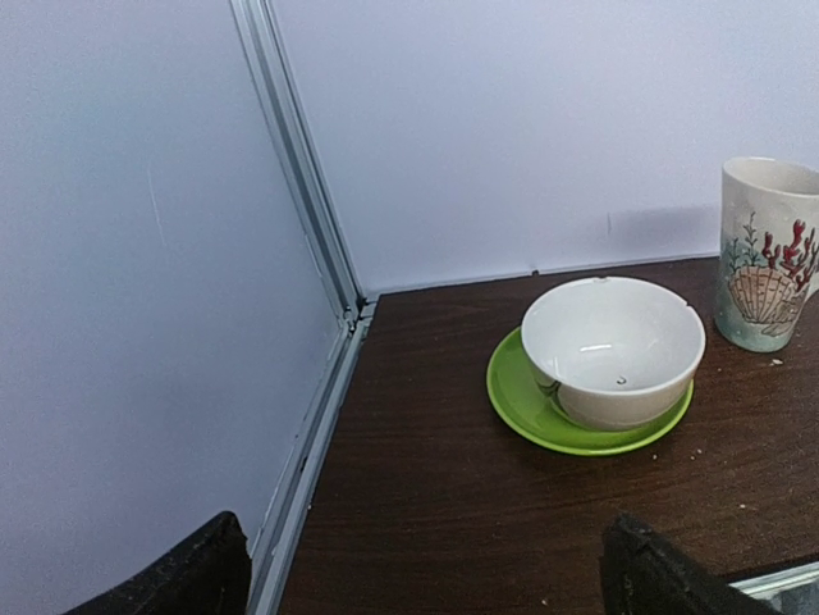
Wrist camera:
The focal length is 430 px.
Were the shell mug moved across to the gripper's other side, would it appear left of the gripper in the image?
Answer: yes
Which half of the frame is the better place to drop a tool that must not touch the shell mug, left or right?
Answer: left
